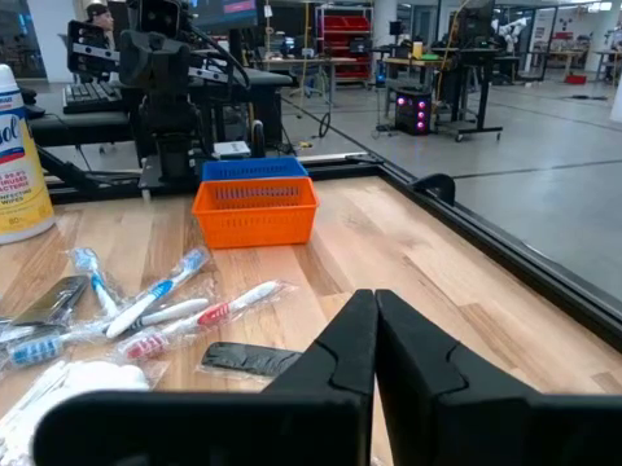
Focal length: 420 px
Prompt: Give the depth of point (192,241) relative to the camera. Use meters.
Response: Looking through the camera, point (192,241) is about 0.560 meters away.

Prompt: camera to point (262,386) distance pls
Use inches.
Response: The camera sees point (262,386) at a depth of 12.8 inches.

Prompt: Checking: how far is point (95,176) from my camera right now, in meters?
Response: The estimated depth of point (95,176) from the camera is 0.755 meters.

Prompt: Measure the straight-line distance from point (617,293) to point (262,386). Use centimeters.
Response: Measured in 3D, the distance from point (617,293) to point (262,386) is 234.4 centimeters.

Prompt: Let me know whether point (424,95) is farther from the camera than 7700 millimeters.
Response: No

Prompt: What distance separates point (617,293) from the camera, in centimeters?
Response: The range from the camera to point (617,293) is 203.5 centimeters.

